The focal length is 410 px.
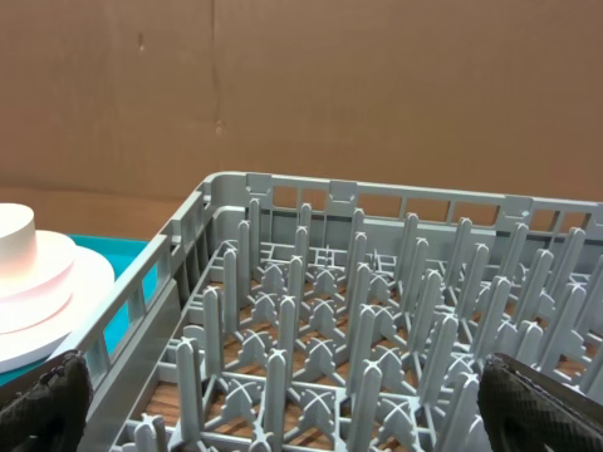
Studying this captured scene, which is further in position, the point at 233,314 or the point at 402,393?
the point at 233,314

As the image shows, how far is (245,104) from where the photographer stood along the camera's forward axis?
0.567m

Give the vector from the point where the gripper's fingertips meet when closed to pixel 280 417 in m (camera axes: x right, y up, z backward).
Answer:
(-0.008, -0.085, -0.159)

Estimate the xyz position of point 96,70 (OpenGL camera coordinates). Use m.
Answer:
(-0.291, 0.219, -0.559)

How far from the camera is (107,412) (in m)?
0.237

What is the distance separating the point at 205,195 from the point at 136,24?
0.918ft

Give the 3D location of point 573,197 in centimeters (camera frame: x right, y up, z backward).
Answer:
(38.4, 4.0, -59.0)

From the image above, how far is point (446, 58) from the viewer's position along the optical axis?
523mm

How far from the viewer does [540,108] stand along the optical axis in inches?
21.31

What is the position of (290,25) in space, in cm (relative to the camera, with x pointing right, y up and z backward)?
(-1.4, 25.6, -51.8)

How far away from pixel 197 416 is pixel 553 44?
566 millimetres

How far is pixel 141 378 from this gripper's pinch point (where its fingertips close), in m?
0.229

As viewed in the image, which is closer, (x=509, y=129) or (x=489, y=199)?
(x=489, y=199)

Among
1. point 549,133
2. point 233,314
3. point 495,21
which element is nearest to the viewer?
point 233,314

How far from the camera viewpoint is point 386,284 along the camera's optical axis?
16.52 inches

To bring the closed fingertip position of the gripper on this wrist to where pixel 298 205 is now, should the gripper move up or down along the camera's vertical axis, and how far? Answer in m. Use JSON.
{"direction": "up", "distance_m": 0.058}

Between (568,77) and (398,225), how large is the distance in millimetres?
304

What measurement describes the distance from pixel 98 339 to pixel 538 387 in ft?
0.735

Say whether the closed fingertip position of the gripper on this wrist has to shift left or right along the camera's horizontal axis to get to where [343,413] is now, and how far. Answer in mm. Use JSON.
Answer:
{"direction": "right", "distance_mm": 34}

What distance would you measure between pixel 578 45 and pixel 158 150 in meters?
0.570

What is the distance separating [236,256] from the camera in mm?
354

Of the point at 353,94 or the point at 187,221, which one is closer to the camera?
the point at 187,221

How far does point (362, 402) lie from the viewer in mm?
237

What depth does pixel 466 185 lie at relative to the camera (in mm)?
595

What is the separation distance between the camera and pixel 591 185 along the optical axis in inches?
22.84

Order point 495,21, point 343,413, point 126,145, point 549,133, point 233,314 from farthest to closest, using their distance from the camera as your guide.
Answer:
point 126,145 → point 549,133 → point 495,21 → point 233,314 → point 343,413

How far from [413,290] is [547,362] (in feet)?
0.398
